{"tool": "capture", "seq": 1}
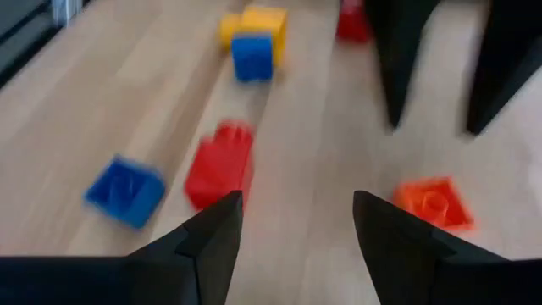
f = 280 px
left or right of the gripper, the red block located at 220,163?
left
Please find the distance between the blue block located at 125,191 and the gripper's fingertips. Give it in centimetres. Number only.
11.0
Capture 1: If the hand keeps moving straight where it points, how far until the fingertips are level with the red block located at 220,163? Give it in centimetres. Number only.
4.8
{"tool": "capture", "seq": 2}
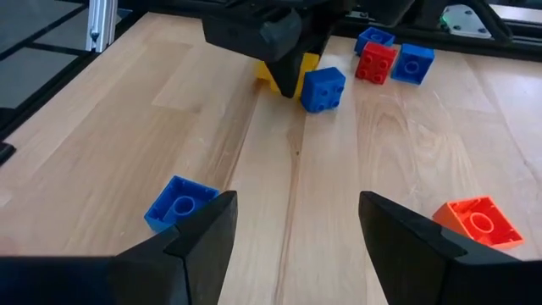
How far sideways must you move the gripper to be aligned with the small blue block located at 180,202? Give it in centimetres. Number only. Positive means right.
-6.5
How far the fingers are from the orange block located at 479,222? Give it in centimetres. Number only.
13.3
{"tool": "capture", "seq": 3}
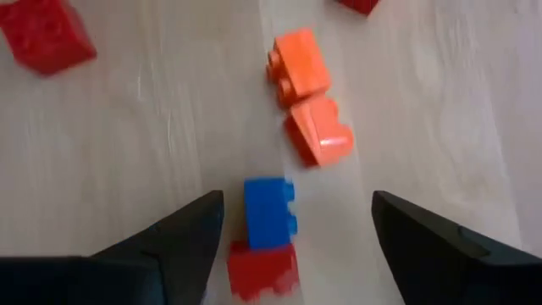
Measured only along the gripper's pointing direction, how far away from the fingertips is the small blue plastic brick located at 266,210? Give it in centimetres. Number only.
1.3
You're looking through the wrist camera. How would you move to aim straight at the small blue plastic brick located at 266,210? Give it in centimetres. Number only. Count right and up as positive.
(-1.3, -1.3)
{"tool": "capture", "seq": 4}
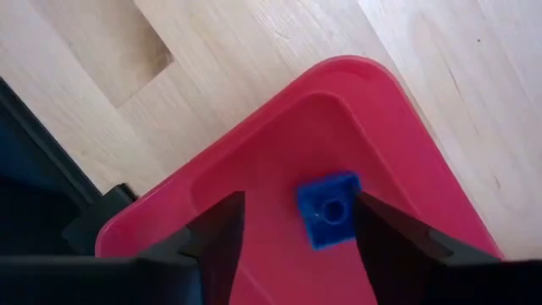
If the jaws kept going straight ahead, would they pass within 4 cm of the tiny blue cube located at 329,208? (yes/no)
Yes
